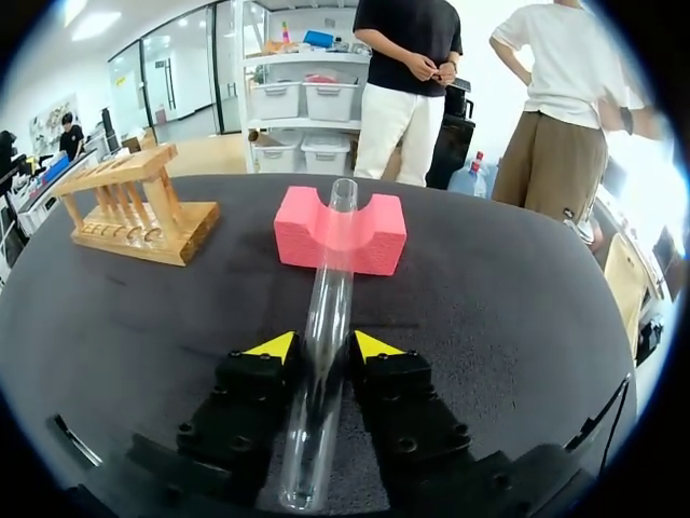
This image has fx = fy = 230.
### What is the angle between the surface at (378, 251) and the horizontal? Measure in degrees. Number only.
87

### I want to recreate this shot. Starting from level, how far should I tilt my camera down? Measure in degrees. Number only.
46

